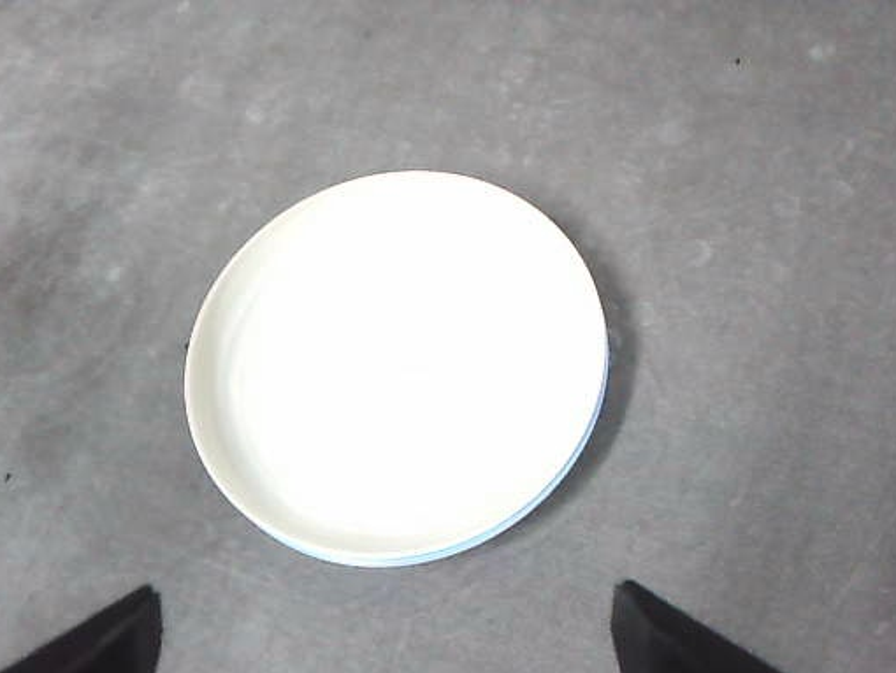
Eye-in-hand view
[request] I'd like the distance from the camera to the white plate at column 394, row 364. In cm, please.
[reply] Looks like 40.3 centimeters.
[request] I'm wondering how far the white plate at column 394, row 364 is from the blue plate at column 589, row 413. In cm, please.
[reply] It's about 10.5 centimeters.
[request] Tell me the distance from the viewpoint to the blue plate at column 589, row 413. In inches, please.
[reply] Somewhere near 13.7 inches.
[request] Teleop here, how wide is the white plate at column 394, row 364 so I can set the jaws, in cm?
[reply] I'd estimate 20.3 centimeters.
